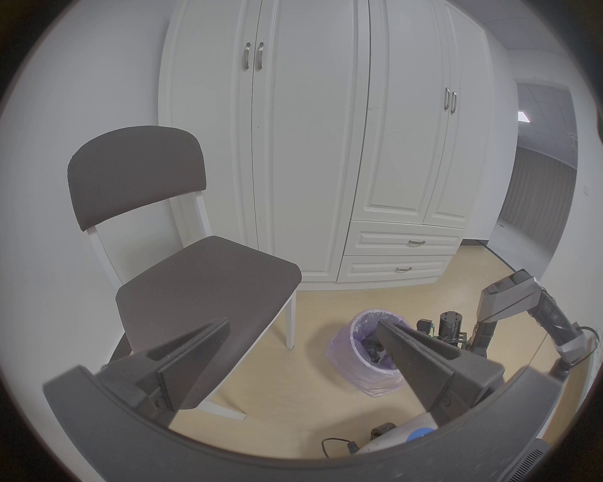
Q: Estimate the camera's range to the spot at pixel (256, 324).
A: Maybe 10.4 inches.
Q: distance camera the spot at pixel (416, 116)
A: Somewhere near 17.8 inches.
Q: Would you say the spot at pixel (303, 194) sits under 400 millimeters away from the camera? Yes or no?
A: No.
